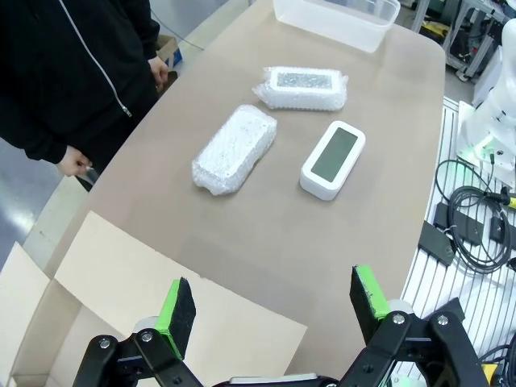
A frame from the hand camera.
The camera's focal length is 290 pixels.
**Question:** which is nearer, the whitish bubble-wrapped block near (x=221, y=168) or the cardboard box near (x=111, y=282)
Format: JSON
**Answer:** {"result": "cardboard box"}

**Question:** Before I do anything, I need to know how wide the whitish bubble-wrapped block near (x=221, y=168) is. (Unit: meters) Format: JSON
**Answer:** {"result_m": 0.085}

